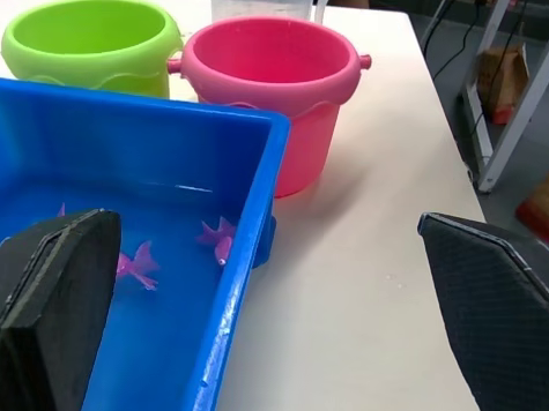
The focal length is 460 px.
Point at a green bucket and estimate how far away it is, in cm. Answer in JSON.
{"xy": [109, 39], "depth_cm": 36.0}
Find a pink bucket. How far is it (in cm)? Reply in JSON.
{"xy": [291, 67], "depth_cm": 33.8}
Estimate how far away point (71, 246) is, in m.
0.071
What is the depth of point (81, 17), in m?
0.342
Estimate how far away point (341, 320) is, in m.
0.249
